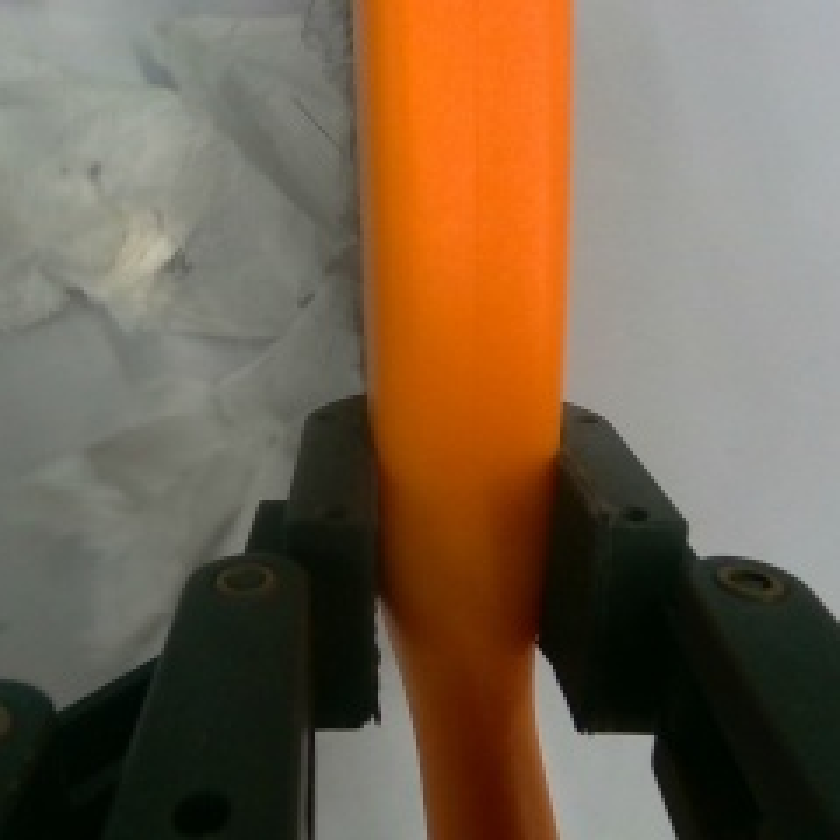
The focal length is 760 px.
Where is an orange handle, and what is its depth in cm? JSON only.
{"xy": [463, 61], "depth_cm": 7.8}
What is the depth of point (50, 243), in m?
0.141
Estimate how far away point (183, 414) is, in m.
0.147
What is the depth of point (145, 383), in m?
0.146
